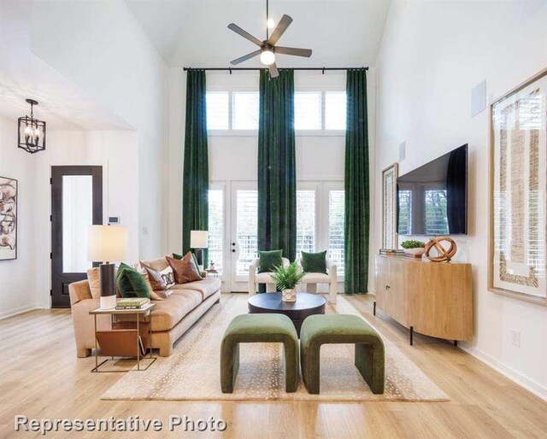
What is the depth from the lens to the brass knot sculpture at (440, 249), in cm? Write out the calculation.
Opposite edges: (424, 248), (457, 248)
True size across the line of sight ≈ 35.0 cm
Apparent size = 457 - 424 = 33 px
Focal length ≈ 320 px
Distance = focal length * true size / apparent size = 320 * 35.0 / 33 = 339.4 cm
